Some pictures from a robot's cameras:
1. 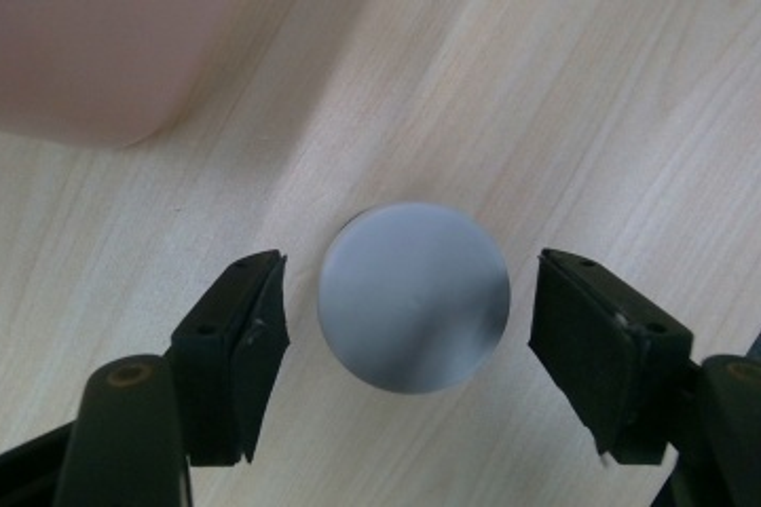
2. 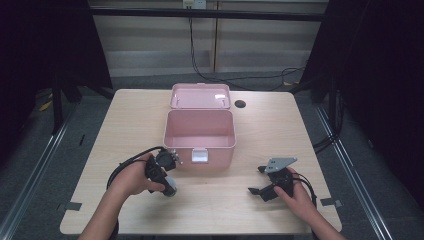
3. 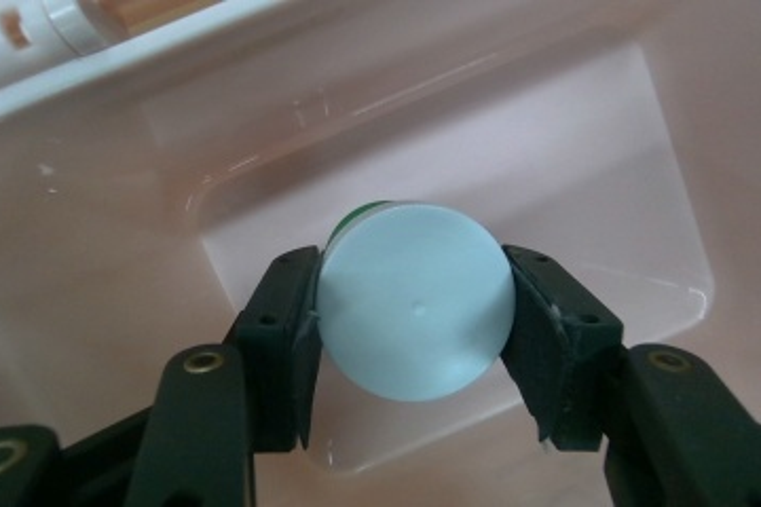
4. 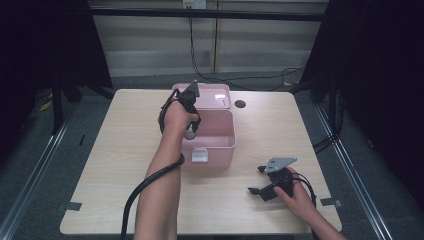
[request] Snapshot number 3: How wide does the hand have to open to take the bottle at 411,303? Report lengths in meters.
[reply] 0.040
